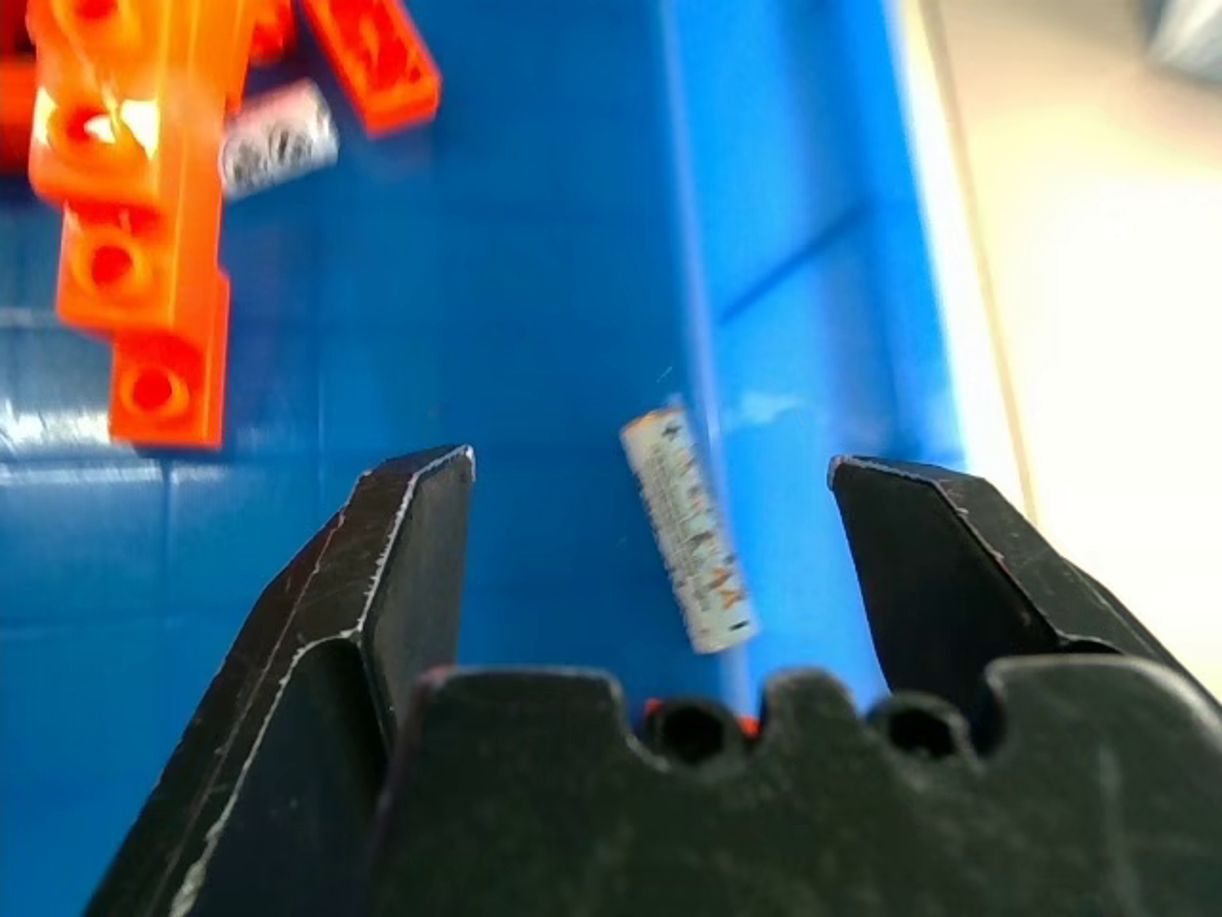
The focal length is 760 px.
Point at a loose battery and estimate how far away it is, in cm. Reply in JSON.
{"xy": [688, 526], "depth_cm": 15.1}
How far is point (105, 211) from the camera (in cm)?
11.2
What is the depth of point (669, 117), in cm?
17.7
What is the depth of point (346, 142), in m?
0.155
